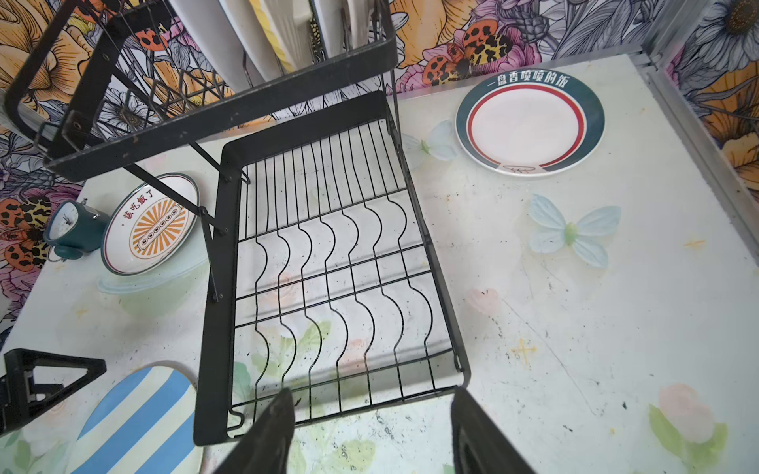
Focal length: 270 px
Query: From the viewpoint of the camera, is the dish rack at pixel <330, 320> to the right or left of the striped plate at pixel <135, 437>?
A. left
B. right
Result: B
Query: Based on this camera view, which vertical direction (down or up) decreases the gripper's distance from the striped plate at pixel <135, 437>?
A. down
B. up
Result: A
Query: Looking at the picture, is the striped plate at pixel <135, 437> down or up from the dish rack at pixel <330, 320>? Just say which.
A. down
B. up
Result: A
